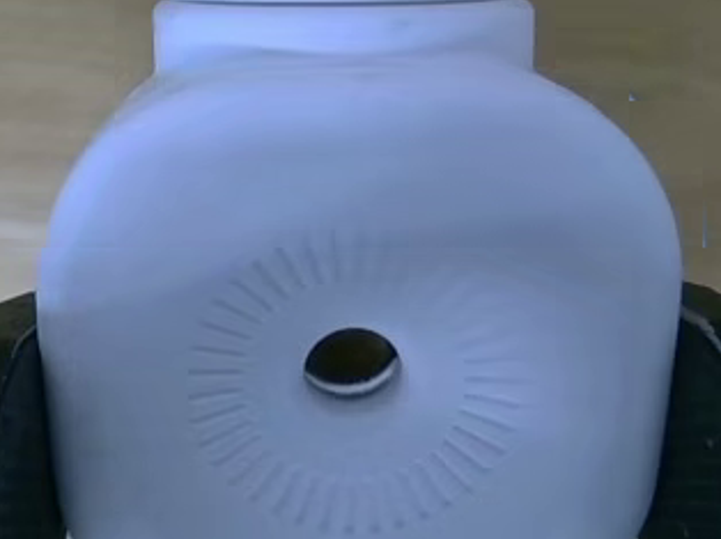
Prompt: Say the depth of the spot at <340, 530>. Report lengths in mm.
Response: 85 millimetres

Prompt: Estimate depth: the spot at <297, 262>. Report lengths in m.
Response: 0.08 metres

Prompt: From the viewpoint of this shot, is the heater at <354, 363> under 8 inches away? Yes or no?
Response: yes

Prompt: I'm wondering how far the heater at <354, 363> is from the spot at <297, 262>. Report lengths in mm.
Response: 14 millimetres

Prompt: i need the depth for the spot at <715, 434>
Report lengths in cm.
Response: 8 centimetres

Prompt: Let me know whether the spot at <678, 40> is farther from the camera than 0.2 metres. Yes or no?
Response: no

